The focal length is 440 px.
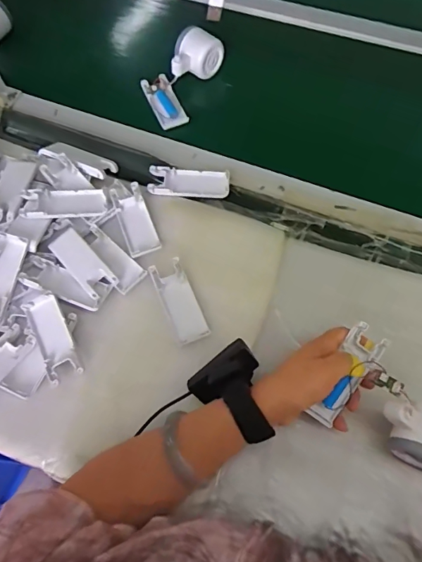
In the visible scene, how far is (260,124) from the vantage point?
750 millimetres

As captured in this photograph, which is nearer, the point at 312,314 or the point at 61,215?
the point at 312,314

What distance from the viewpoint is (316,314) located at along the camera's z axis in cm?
48.6

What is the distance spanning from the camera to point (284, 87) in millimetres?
730

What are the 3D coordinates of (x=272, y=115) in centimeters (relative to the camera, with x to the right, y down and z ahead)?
(10.5, -28.1, 75.0)

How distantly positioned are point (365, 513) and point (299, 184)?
1.270 feet

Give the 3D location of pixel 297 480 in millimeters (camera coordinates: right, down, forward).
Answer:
(86, 198, 433)

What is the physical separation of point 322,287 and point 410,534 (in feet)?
0.826

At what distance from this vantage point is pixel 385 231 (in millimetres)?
548

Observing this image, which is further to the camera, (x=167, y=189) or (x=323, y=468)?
(x=167, y=189)

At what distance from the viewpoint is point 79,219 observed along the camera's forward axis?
55.5cm

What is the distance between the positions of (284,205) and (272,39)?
29.6cm

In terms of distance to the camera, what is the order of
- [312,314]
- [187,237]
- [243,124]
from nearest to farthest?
[312,314]
[187,237]
[243,124]

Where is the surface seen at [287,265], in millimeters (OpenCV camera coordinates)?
(90, -18, 523)

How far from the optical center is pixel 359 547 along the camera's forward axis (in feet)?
1.290

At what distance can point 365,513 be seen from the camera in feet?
1.342

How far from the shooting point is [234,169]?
0.591 m

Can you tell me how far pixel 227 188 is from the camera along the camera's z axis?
0.571 metres

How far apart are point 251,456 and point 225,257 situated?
22.4cm

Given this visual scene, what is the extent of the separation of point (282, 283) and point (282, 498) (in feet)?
0.747

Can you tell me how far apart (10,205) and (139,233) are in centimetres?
16.3

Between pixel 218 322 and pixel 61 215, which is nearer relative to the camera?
pixel 218 322

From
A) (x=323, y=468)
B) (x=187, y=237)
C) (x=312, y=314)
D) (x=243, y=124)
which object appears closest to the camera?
(x=323, y=468)
